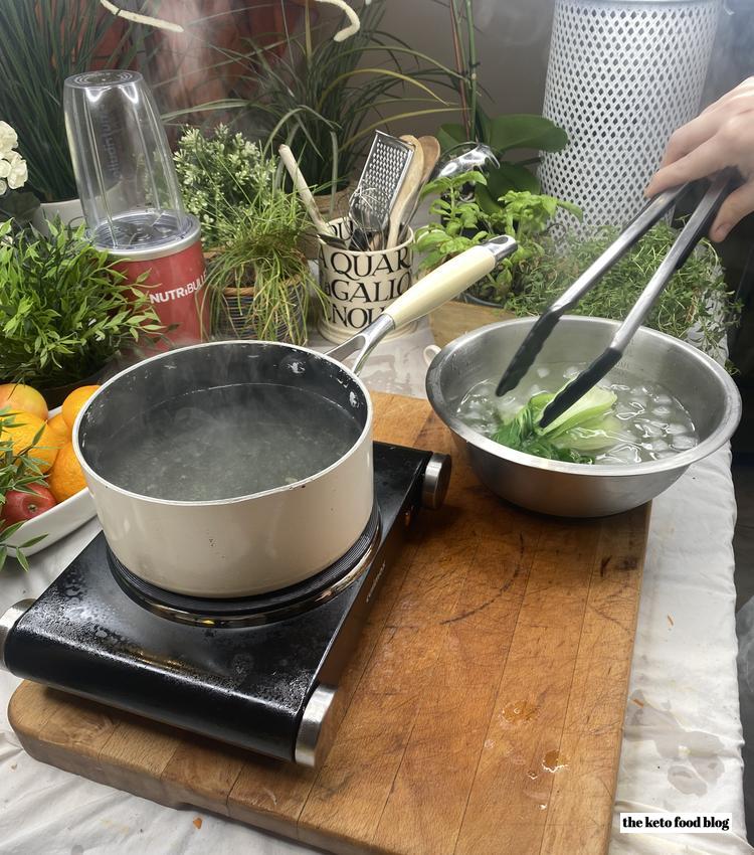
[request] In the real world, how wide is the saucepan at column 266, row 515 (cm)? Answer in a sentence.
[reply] The width across the saucepan at column 266, row 515 works out to 18.2 cm.
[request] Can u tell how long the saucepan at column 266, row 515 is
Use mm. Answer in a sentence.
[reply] Tip to tip, the saucepan at column 266, row 515 measures about 346 mm.
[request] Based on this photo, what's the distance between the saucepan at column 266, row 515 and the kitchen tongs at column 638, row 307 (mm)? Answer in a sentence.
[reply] The direct distance between the saucepan at column 266, row 515 and the kitchen tongs at column 638, row 307 works out to 362 mm.
